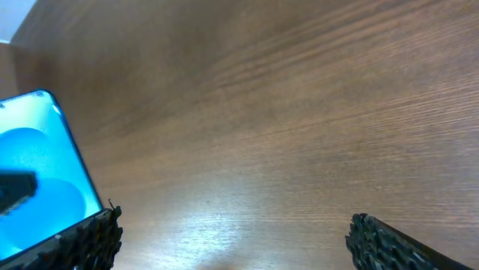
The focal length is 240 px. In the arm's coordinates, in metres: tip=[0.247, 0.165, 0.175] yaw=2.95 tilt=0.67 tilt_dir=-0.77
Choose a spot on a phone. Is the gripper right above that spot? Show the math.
Phone: at (39, 149)
Where the gripper would land: (338, 157)
Error right in the image ≈ -0.196 m
Error up in the image ≈ 0.013 m
Image right, in the arm's axes = (cos(yaw), sin(yaw)) = (cos(2.95), sin(2.95)) = (-0.982, 0.190)
Image up, in the arm's axes = (-sin(yaw), cos(yaw)) = (-0.190, -0.982)
Move = error right × image right + error up × image up = -0.196 × (-0.982, 0.190) + 0.013 × (-0.190, -0.982) = (0.190, -0.050) m
New position = tip + move = (0.247, 0.165) + (0.190, -0.050) = (0.437, 0.115) m
Distance to move = √(0.190² + (-0.050)²) = 0.196 m
Lined up (within 0.02 m)? 0.196 ≥ 0.02, so no
